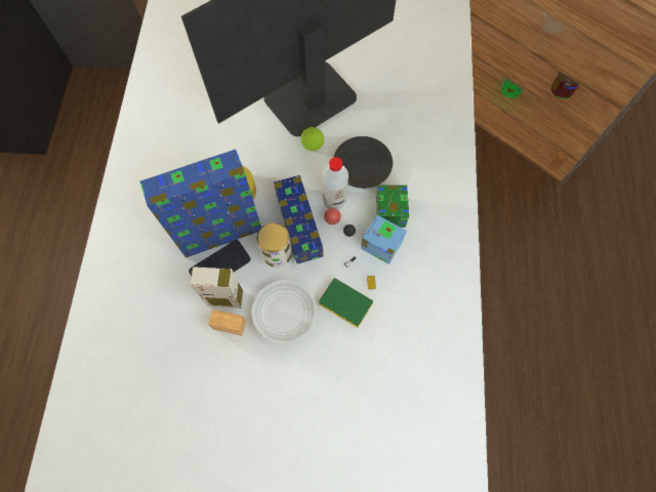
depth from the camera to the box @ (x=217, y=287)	4 ft.
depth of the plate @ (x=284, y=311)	4 ft.
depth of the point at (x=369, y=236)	4 ft.
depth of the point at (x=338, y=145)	5 ft.
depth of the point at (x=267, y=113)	5 ft.
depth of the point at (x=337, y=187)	4 ft.
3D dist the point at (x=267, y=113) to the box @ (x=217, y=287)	2 ft.
